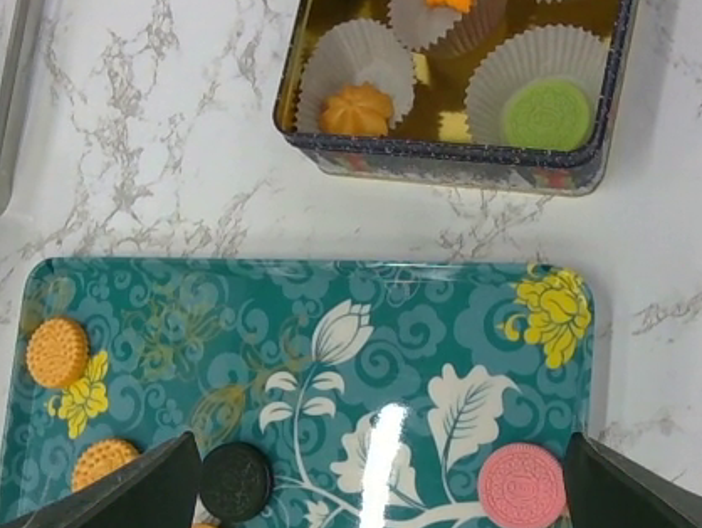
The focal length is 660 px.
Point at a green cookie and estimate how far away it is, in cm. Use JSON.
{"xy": [548, 113], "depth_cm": 33.9}
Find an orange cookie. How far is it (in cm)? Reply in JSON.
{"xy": [56, 357], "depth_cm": 43.5}
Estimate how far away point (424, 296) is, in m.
0.363
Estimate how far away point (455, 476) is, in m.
0.345
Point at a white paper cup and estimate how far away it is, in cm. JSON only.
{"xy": [358, 51], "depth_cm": 37.8}
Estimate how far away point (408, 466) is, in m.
0.355
